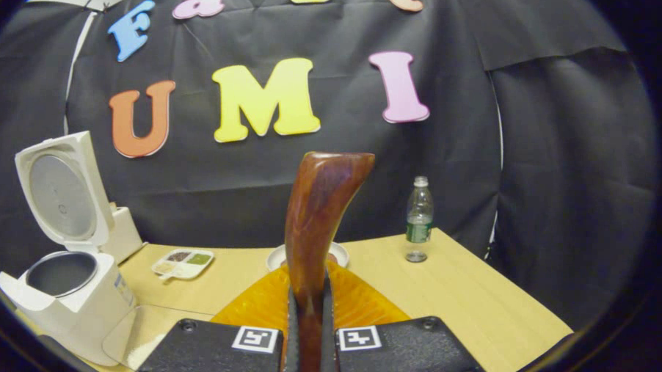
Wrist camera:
Distance of the wooden spoon near [315, 225] relative to the point at [277, 214] (centimeters)?
69.3 cm
Distance of the point at [160, 23] relative to the point at [259, 296] (centimeters)?
113.0 cm
Distance of the point at [489, 205] relative to the point at [197, 197] (centimeters)?
115.5 cm
